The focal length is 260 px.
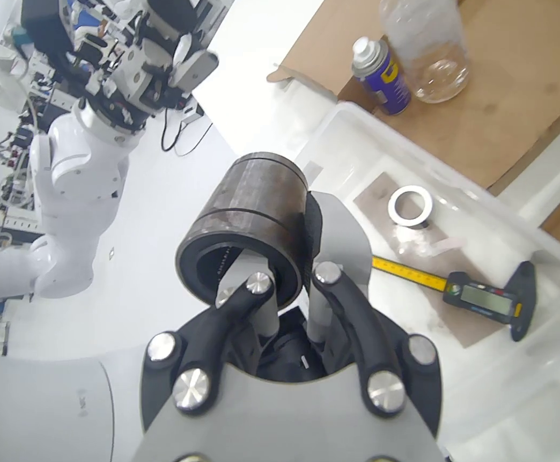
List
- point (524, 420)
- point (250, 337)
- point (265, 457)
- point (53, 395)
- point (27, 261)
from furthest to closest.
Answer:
point (27, 261), point (53, 395), point (524, 420), point (250, 337), point (265, 457)

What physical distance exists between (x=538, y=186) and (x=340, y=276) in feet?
0.94

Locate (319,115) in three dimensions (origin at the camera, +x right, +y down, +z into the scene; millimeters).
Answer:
(70, -201, 432)

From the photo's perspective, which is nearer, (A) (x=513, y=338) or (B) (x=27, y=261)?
(A) (x=513, y=338)

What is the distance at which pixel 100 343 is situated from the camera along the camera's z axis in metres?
2.83

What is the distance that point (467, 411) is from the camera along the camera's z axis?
9.38 inches

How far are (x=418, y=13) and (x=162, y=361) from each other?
11.47 inches

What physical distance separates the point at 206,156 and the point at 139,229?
120.7 cm

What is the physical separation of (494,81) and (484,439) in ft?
1.23

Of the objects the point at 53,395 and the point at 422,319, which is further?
the point at 53,395

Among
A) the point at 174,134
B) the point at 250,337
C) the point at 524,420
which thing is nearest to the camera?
the point at 250,337

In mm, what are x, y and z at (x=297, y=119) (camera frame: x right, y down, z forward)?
(33, -209, 468)

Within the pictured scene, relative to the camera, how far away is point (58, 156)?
0.31 meters

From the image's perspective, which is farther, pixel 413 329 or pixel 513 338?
pixel 413 329

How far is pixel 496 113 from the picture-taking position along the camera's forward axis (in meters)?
0.26

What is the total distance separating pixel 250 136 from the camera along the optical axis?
55.7 cm

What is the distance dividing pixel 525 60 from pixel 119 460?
721 mm

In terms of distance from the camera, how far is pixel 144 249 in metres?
2.60

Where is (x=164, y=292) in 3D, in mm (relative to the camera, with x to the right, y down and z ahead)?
(-965, 516, 2201)

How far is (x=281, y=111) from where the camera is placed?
1.644 ft

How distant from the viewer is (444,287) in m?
0.26

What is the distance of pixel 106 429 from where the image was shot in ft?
1.18

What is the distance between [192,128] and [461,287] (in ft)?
8.75
